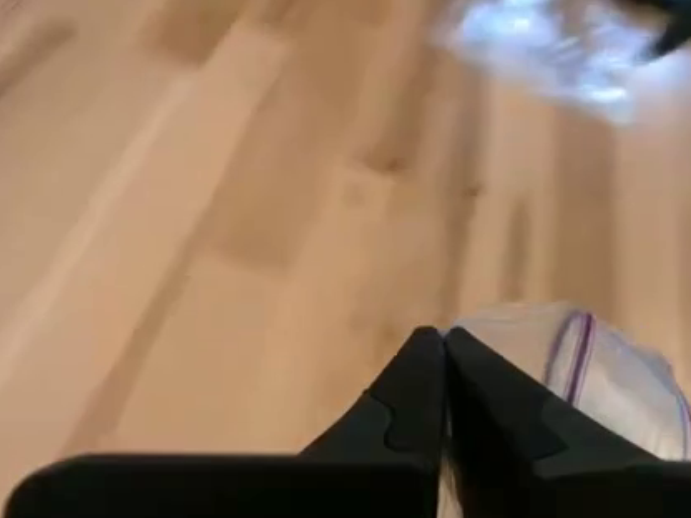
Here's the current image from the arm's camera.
Find the distance between pixel x=281, y=229 and the camera. Give it in cm. Round it. Number only. 27
Where along the depth axis is pixel x=598, y=505, counting from the camera, in cm? Round it. Number only. 4
Tell me which of pixel x=62, y=457 and pixel x=118, y=259 sits nearer to the lens. pixel x=62, y=457
How far from pixel x=181, y=128 is pixel x=62, y=457, in cm? Round it. Number only. 16
How far does pixel x=598, y=505 sit from pixel x=118, y=259, in cm? Round it. Number only. 23
